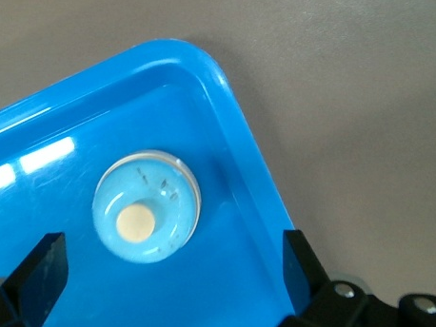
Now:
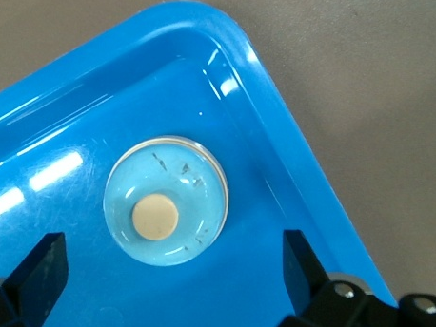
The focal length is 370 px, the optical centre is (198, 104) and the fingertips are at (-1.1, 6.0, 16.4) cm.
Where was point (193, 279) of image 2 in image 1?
[166, 275]
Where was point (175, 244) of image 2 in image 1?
[151, 246]
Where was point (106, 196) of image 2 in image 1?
[95, 201]
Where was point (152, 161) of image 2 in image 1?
[136, 175]
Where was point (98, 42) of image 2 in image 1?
[97, 69]
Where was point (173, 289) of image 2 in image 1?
[148, 282]
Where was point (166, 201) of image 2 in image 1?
[145, 210]
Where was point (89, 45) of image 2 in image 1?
[90, 71]
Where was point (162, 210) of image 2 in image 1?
[142, 217]
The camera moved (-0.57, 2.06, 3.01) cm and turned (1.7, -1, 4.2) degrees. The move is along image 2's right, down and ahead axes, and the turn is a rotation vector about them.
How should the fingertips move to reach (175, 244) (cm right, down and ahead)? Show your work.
Match in image 1: (151, 246)
Lens distortion: small
Corrected for the turn = (151, 246) rotated by (-1.7, 1, -4.2) degrees = (168, 261)
Parallax in y = 261 - 244 = 17 px
Pixels from centre = 261 - 104 = 157 px
Depth = (focal length * move down - pixels from centre * move ahead) / parallax = (370 * 2.06 - 157 * 3.01) / 17 = (762.2 - 472.57) / 17 = 289.63 / 17 = 17.0 cm
Right of the camera = (x - centre x) * depth / focal length = (175 - 198) * 17.0 / 370 = -1.1 cm
Down from the camera = (y - centre y) * depth / focal length = (244 - 104) * 17.0 / 370 = 6.4 cm
From the fingertips = (right, down, depth) - fingertips = (-1.1, 6.4, 17.0) - (-1.1, 6.0, 16.4) = (0.0, 0.4, 0.6) cm
Between the fingers? maybe
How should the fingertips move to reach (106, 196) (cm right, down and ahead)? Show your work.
Match in image 1: (95, 201)
Lens distortion: small
Corrected for the turn = (95, 201) rotated by (-1.7, 1, -4.2) degrees = (109, 219)
Parallax in y = 219 - 196 = 23 px
Pixels from centre = 219 - 104 = 115 px
Depth = (focal length * move down - pixels from centre * move ahead) / parallax = (370 * 2.06 - 115 * 3.01) / 23 = (762.2 - 346.15) / 23 = 416.05 / 23 = 18.1 cm
Right of the camera = (x - centre x) * depth / focal length = (106 - 198) * 18.1 / 370 = -4.5 cm
Down from the camera = (y - centre y) * depth / focal length = (196 - 104) * 18.1 / 370 = 4.5 cm
From the fingertips = (right, down, depth) - fingertips = (-4.5, 4.5, 18.1) - (-1.1, 6.0, 16.4) = (-3.4, -1.5, 1.7) cm
Between the fingers? no
